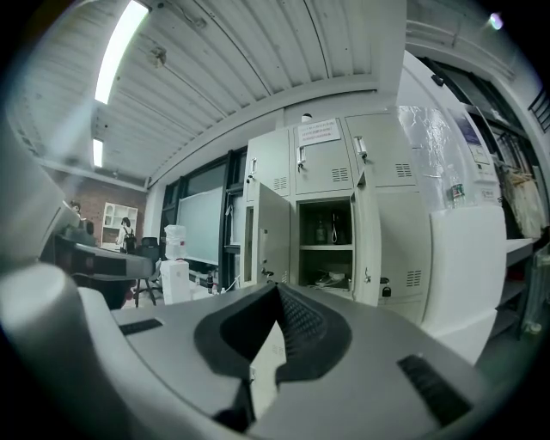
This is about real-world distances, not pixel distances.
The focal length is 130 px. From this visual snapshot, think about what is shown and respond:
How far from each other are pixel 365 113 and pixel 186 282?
7.943 ft

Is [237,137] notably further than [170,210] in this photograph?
No

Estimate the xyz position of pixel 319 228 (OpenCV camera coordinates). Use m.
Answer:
(0.286, 0.055, 0.866)

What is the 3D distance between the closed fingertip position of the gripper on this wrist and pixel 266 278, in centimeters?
33.3

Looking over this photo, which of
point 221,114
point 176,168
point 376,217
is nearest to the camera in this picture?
point 376,217

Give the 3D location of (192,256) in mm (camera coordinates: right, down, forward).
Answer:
(-1626, 694, 2173)

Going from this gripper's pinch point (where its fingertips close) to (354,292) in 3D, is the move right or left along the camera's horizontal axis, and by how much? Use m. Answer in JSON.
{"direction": "right", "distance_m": 0.311}

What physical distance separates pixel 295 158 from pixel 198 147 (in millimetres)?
2101

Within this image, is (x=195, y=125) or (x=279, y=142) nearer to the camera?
(x=279, y=142)

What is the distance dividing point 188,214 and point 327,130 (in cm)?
280.7

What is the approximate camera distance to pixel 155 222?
2.820 m

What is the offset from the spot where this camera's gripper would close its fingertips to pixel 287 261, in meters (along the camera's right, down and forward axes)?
(0.051, 0.132, 0.456)

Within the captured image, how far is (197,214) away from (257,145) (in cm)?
206.4

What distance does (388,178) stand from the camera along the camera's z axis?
1.427 ft

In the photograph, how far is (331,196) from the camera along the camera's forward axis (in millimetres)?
535

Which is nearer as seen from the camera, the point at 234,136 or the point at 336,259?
the point at 336,259

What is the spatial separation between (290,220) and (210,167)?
7.899 ft

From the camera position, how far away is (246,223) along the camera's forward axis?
0.714 metres

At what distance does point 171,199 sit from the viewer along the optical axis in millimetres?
2880

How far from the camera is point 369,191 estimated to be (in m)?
0.267

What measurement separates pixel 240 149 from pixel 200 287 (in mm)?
2296

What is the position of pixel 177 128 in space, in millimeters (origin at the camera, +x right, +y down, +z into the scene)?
(-1677, -1540, 1589)

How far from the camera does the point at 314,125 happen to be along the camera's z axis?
0.611 metres

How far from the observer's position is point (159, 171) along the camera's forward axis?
2.641 m

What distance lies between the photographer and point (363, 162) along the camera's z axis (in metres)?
0.489

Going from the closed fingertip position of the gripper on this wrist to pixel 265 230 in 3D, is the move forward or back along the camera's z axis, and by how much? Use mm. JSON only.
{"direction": "forward", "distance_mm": 313}

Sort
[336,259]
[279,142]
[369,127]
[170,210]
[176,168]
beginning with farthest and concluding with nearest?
[170,210] > [176,168] > [336,259] > [279,142] > [369,127]
